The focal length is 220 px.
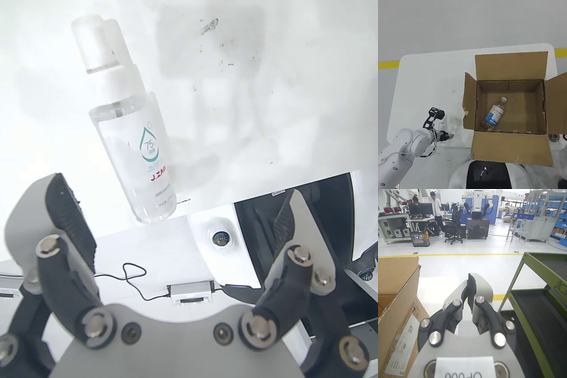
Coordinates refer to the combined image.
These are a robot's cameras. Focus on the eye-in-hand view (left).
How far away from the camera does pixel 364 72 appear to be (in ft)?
0.510

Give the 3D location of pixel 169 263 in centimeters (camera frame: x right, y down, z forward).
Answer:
(-10.7, 41.6, 121.4)

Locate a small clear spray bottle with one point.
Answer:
(129, 139)

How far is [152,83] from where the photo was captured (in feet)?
0.495

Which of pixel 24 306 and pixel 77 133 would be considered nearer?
pixel 24 306

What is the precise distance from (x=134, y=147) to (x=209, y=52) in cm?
8.3

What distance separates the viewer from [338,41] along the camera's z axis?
0.469 ft

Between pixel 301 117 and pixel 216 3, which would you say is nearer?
pixel 216 3

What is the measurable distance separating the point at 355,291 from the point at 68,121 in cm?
75.8

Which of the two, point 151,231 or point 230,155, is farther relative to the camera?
point 151,231

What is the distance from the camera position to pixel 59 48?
13.3 centimetres

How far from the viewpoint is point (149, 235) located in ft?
3.580

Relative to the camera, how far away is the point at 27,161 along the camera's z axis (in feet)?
0.585

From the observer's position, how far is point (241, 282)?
0.736 m

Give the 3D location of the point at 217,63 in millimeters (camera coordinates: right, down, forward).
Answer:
(20, -88, 147)

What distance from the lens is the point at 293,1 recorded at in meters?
0.129

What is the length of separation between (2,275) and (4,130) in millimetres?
1512

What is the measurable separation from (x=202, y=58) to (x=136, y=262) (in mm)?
1190
